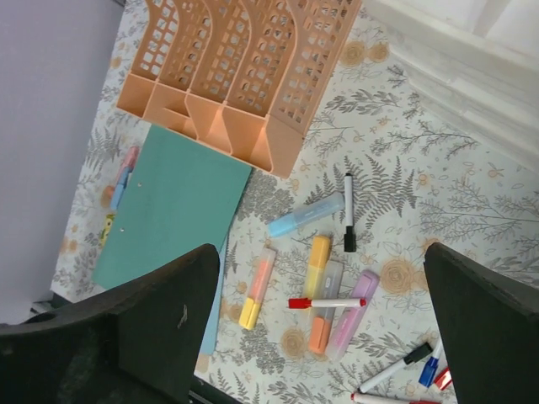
Are my finger tips less than 240mm off from the highlighters at pixel [317, 257]? Answer yes or no.

no

